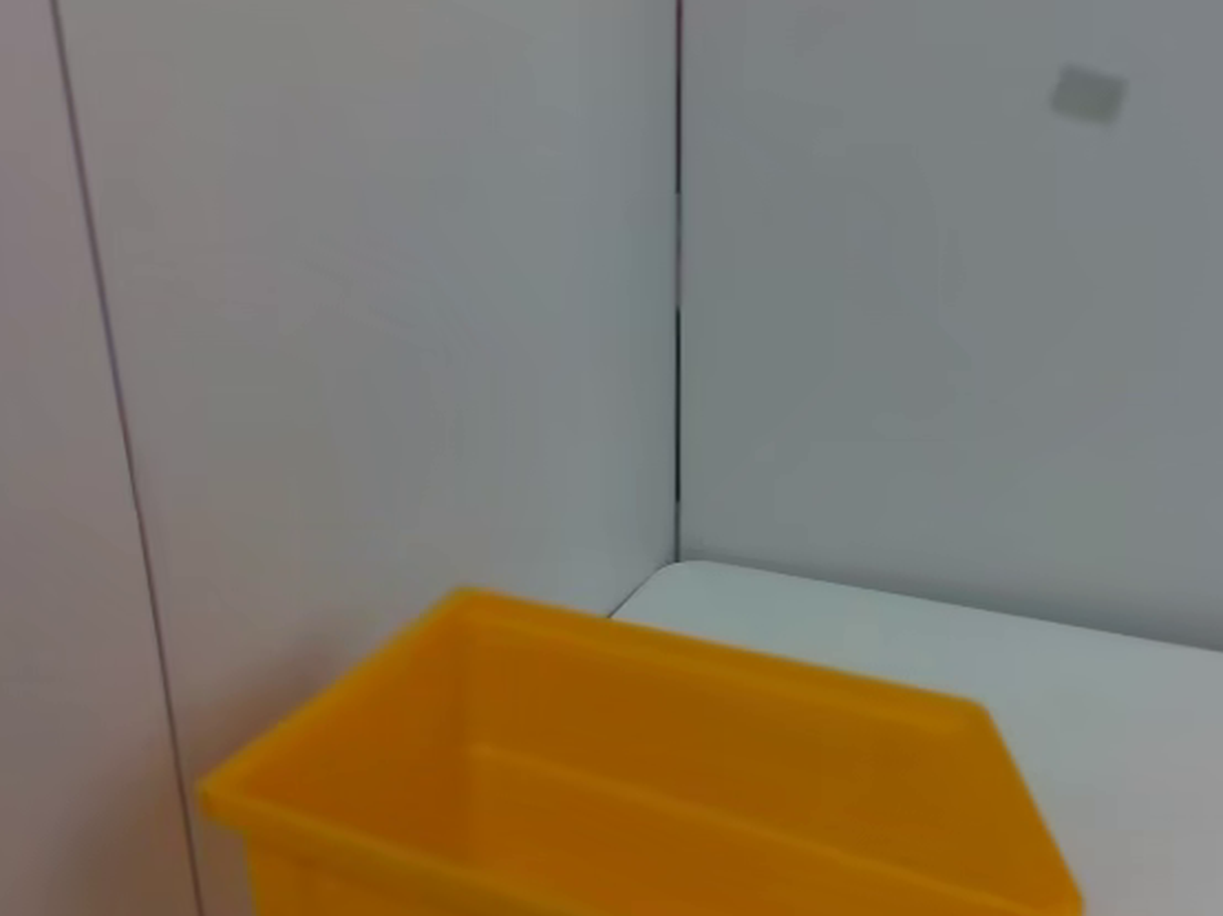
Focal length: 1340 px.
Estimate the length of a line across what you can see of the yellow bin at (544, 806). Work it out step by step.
True size ≈ 23.6 cm
Edge pixels: (204, 799), (1029, 799)
Size in the image = 1029 − 204 = 825 px
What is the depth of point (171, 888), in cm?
43.9
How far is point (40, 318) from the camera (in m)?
0.36
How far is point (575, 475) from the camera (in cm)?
66.4
